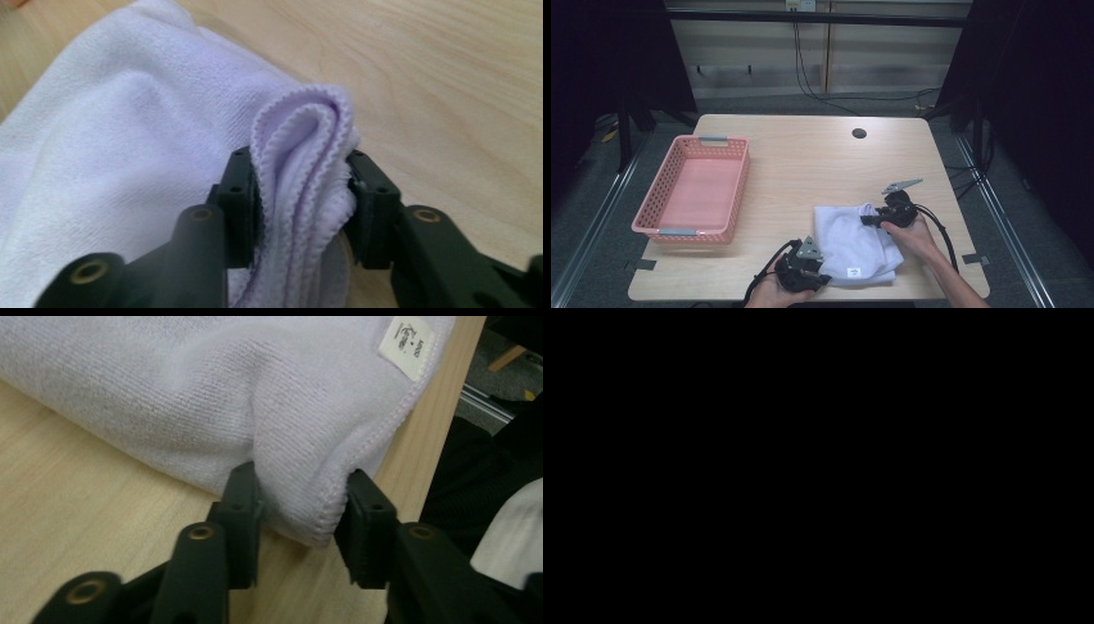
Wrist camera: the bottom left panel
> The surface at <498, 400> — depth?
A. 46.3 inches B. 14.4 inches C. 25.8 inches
A
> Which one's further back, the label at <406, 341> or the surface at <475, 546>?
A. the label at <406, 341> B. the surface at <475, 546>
B
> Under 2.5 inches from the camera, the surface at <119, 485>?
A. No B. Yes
A
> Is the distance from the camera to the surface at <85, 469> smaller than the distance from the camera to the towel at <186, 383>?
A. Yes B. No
B
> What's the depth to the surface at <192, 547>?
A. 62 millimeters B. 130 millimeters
A
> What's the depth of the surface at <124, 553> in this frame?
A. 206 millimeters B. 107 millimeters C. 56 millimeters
B
